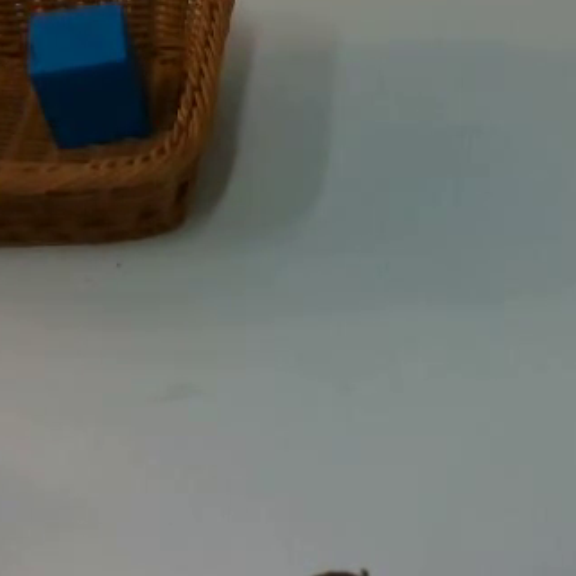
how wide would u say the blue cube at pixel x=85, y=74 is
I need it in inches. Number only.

2.1

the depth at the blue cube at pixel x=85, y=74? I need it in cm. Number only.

55.4

